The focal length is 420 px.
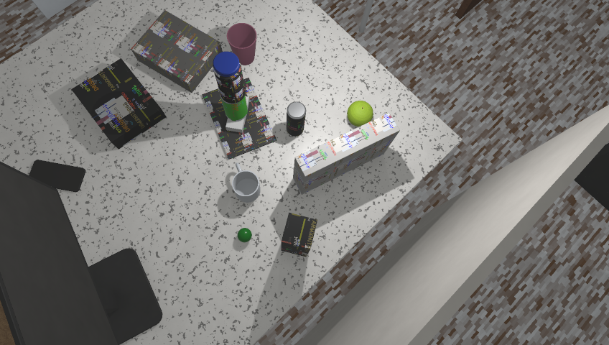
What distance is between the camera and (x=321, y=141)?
4.184ft

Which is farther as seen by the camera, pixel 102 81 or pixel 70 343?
pixel 102 81

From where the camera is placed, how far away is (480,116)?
82.03 inches

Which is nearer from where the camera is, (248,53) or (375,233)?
(248,53)

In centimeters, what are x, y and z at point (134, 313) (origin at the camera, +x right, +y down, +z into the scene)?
(-44.1, 36.5, 110.0)

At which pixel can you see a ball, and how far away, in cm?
(244,235), 114.3 cm

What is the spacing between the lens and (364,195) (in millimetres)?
1234

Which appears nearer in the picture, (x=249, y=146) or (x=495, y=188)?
(x=495, y=188)

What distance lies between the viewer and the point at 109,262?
1.133 m

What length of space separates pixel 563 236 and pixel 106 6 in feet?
6.812

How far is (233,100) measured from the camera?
3.610 feet

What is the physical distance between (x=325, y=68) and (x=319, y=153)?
1.320ft

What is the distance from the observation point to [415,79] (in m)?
2.124

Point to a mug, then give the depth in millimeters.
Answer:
(245, 185), 1220 millimeters

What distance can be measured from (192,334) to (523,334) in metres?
1.430

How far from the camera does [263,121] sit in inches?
50.12

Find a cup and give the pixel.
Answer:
(243, 39)

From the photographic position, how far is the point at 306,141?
127.3cm

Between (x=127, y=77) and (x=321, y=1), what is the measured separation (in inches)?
52.01

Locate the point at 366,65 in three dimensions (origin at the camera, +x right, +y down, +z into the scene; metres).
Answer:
(0.199, -0.344, 1.359)

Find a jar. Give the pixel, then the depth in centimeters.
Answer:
(229, 77), 99.4 centimeters
